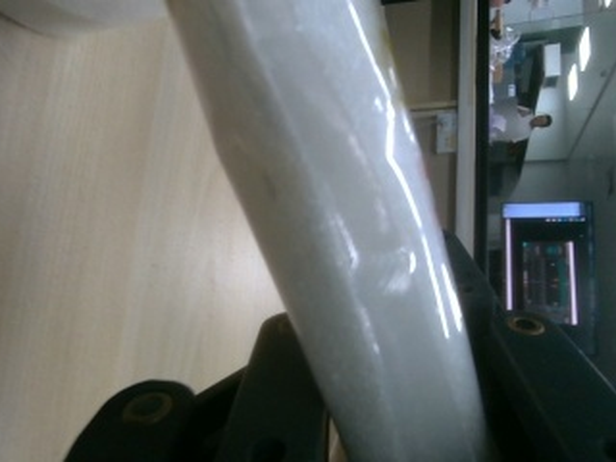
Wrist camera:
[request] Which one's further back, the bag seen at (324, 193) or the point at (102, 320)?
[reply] the point at (102, 320)
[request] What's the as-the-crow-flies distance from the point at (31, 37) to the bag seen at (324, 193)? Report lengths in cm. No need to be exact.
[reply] 18 cm
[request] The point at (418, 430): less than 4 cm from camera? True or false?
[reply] false
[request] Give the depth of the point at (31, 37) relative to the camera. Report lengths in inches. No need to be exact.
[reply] 7 in
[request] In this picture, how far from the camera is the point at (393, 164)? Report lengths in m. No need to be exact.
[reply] 0.06 m
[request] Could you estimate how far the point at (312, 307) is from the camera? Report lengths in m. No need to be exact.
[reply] 0.06 m
